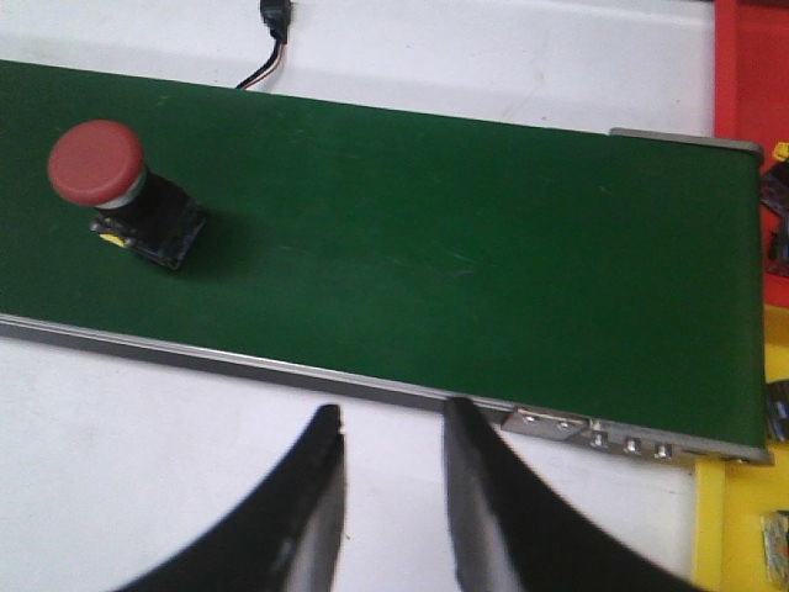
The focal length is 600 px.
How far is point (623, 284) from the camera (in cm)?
29.2
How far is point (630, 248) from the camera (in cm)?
29.8
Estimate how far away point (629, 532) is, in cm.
32.0
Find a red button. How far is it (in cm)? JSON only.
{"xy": [96, 159], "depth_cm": 24.0}
